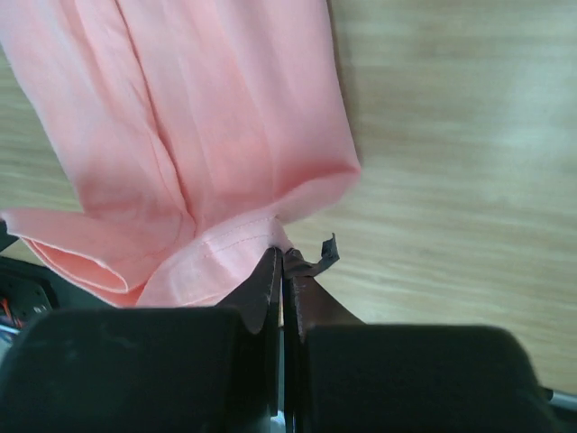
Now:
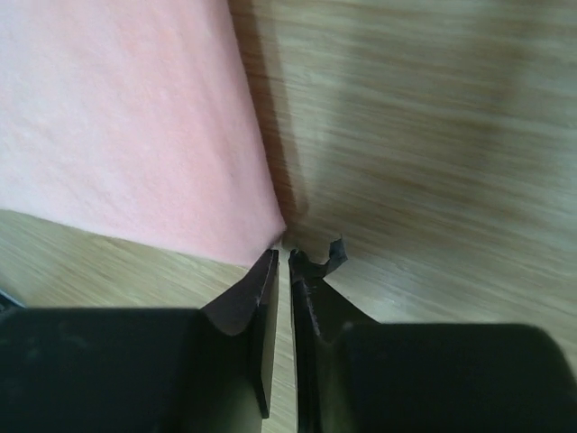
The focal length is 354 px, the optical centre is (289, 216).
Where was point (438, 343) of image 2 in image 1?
on the gripper
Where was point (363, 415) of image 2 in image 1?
on the gripper
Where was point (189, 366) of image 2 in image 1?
on the gripper
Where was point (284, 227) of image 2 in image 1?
moved
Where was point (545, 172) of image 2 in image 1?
out of view
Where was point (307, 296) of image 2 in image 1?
on the gripper
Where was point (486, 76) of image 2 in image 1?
out of view
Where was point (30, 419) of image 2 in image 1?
on the gripper
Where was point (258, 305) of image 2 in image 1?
on the gripper
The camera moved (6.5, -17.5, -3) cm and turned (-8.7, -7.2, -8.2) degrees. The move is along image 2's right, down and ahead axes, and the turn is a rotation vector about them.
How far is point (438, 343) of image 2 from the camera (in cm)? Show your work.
Same point in image 1: it moves with the camera, so can't triangulate
Depth by eye ≈ 3.3 cm
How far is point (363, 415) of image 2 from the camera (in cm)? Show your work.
Same point in image 1: it moves with the camera, so can't triangulate
Depth by eye ≈ 2.9 cm
